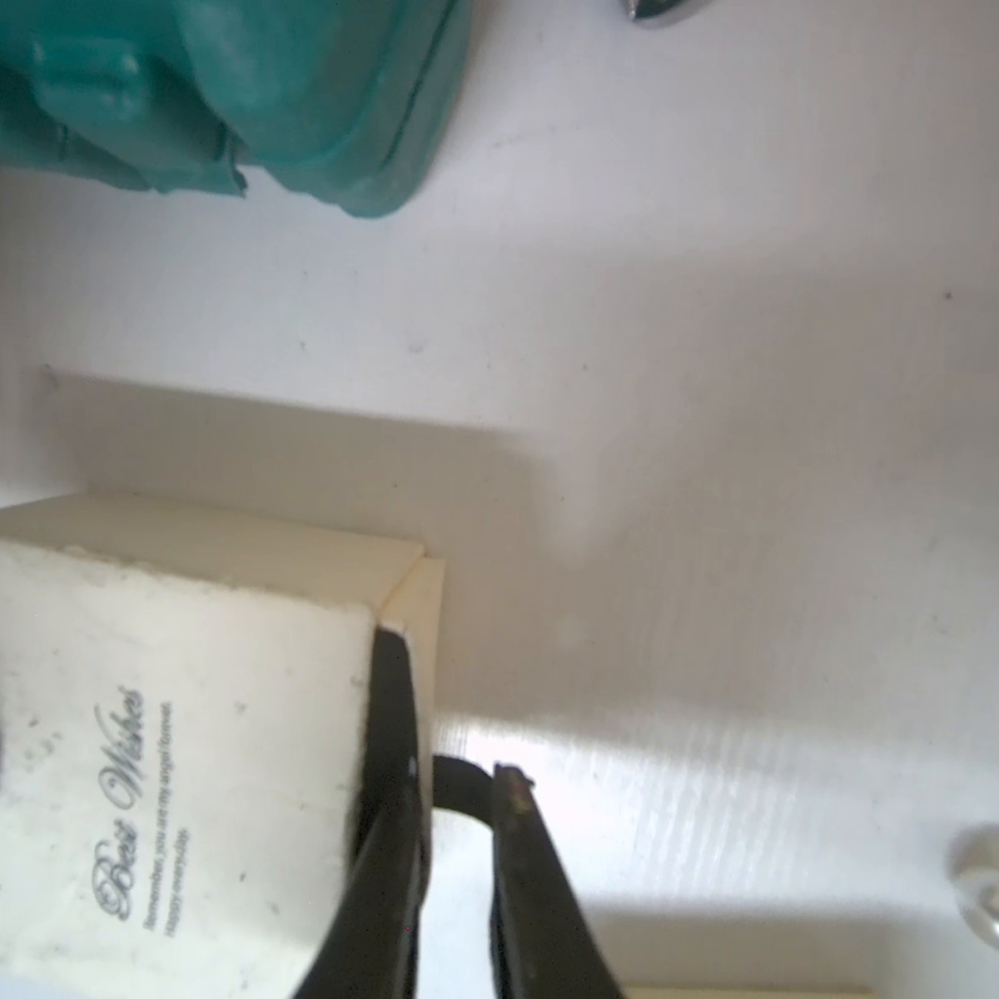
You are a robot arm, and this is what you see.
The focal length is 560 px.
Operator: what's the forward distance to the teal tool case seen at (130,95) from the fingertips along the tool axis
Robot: 0.8 in
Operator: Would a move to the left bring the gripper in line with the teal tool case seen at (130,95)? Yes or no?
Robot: yes
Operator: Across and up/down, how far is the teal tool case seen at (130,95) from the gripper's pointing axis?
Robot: left: 1.6 in; up: 3.9 in
